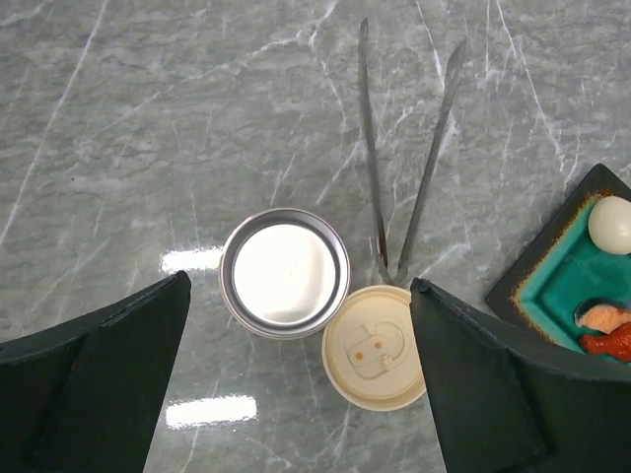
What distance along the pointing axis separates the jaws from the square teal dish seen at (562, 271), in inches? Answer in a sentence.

Moving straight along its axis, the tool tip reaches the level of the square teal dish seen at (562, 271) after 6.1 inches.

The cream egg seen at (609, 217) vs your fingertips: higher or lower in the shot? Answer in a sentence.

In the shot, the cream egg seen at (609, 217) appears higher than the fingertips.

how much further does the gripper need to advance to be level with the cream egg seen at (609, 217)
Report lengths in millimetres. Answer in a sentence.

The remaining forward travel before the fingers are even with the cream egg seen at (609, 217) is 184 millimetres.

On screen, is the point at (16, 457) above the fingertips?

No.

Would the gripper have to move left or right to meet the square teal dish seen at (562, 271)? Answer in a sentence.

With the gripper as reference, the square teal dish seen at (562, 271) sits to the right.

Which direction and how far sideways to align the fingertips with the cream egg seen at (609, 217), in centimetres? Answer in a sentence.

The left-right offset of the cream egg seen at (609, 217) with respect to the end effector is 30.1 centimetres to the right.

